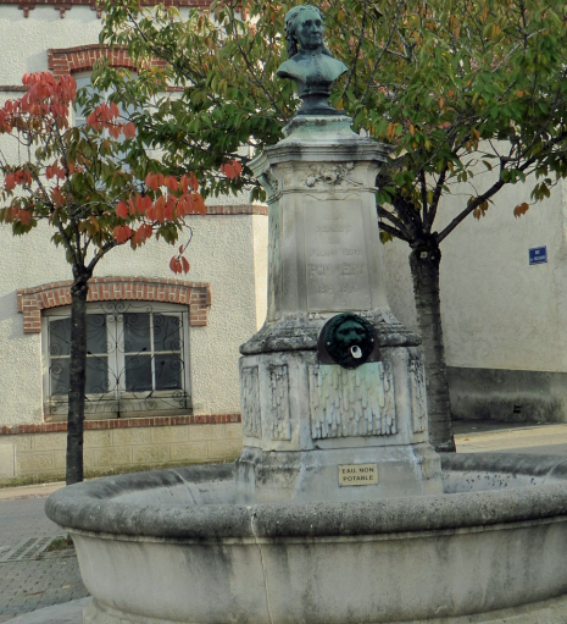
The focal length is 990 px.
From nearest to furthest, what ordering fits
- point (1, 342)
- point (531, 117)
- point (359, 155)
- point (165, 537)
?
point (165, 537) → point (359, 155) → point (531, 117) → point (1, 342)

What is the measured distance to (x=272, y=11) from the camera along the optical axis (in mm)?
9639

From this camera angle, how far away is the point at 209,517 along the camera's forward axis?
182 inches

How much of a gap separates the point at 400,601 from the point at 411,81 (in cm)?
514

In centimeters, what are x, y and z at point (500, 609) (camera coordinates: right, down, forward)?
(104, 143, 486)

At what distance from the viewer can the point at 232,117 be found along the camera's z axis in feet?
28.0

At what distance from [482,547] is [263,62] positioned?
6151 mm

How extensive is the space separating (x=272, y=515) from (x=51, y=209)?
550 centimetres

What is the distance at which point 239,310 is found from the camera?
14.4 m

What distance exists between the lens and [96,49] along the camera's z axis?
563 inches

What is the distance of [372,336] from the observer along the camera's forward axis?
5.56 metres

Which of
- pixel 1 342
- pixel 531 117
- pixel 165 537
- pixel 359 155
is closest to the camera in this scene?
pixel 165 537

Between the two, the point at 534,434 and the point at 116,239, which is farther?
the point at 534,434

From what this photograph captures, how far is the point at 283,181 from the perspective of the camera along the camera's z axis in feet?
18.9

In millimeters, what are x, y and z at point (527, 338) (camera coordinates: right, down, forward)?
(4062, 443, 16730)

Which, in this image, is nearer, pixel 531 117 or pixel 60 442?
pixel 531 117

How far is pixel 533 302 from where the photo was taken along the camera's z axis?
16.6 meters

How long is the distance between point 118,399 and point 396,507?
32.9 ft

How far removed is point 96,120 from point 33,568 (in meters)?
4.09

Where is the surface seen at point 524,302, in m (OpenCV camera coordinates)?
(4.04, -0.17, 16.80)

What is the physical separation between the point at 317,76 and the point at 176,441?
8729 mm

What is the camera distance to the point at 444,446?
8958mm
